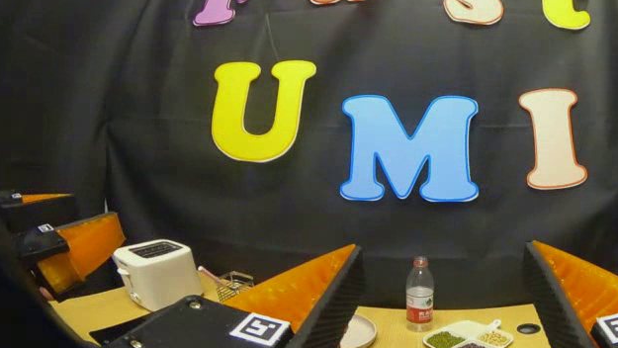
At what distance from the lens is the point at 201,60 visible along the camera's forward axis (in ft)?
3.08

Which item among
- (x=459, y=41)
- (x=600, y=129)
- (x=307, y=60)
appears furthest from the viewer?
(x=307, y=60)

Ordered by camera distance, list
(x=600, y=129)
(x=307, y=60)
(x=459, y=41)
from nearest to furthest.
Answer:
(x=600, y=129) → (x=459, y=41) → (x=307, y=60)

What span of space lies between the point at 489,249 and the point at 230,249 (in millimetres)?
717

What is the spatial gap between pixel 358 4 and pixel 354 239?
78.1 centimetres

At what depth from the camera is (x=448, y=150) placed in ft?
2.38

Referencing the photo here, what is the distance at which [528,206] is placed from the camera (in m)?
0.64

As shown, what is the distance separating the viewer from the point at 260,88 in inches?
35.66

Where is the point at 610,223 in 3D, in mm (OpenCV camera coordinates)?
(706, 192, 515)

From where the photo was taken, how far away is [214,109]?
928 millimetres

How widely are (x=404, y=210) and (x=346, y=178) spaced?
17.3 centimetres

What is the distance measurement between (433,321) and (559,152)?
0.58m

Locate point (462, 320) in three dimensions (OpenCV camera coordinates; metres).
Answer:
(0.318, 0.425, 0.638)

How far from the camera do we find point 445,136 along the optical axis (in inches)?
28.70

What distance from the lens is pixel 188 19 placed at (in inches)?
36.82

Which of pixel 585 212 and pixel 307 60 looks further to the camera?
pixel 307 60

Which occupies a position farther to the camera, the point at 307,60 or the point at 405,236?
the point at 307,60

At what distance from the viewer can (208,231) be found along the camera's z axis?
932 mm

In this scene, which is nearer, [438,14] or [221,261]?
[438,14]

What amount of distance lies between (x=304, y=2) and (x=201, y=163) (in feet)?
2.15

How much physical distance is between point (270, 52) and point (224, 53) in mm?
159

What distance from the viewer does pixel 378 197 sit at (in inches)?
30.96

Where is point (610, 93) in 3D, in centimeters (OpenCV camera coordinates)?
(78.5, -22.0, 52.9)
